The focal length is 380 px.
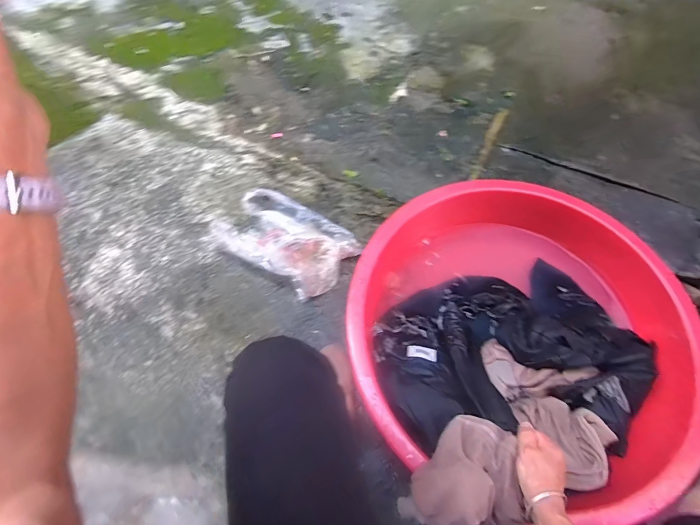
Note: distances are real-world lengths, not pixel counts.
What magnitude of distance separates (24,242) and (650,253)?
0.995 meters

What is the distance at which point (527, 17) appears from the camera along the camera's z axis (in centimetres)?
144.1

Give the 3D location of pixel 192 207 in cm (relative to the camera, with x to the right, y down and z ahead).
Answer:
(-43.7, -15.1, 105.6)

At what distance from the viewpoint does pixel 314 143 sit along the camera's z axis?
124.7cm

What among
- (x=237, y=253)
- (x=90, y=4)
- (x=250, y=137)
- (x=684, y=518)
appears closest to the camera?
(x=684, y=518)

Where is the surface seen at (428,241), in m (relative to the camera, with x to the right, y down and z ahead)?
(0.198, -0.053, 0.968)

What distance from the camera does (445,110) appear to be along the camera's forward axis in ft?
4.202

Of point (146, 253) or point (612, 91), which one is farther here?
point (612, 91)

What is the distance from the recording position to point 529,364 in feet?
2.538

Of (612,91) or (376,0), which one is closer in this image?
(612,91)

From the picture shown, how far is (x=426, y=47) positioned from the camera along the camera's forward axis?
4.562 ft

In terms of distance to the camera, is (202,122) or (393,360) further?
(202,122)

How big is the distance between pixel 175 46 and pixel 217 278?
101.3cm

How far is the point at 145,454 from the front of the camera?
758 mm

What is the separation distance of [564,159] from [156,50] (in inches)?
57.92

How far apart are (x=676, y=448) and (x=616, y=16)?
163.1cm

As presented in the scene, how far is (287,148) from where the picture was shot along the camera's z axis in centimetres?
122.9

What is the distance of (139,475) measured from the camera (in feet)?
2.433

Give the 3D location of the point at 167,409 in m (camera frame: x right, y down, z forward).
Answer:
(-0.385, 0.309, 0.802)

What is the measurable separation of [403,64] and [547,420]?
1.223m

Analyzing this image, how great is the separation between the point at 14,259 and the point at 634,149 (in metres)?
1.616

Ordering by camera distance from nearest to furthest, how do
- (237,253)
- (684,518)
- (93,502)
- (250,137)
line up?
(684,518)
(93,502)
(237,253)
(250,137)

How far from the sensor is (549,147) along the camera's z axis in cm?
118.8
